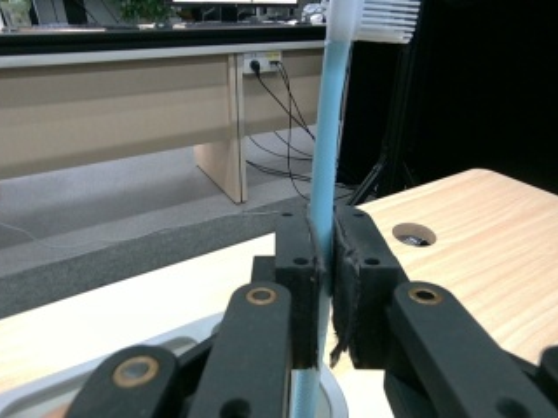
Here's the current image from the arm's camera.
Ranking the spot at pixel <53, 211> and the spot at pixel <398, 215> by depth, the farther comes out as the spot at pixel <53, 211>.
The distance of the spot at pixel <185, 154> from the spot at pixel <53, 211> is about 0.8 m.
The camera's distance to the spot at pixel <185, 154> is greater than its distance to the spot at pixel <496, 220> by 1.9 m.
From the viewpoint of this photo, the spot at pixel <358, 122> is 1.4 m away.
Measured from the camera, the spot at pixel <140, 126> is 1.4 m away.
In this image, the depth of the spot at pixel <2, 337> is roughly 0.3 m.
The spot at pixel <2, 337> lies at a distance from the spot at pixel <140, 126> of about 1.2 m.
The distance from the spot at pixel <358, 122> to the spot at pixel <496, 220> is 1.1 m.
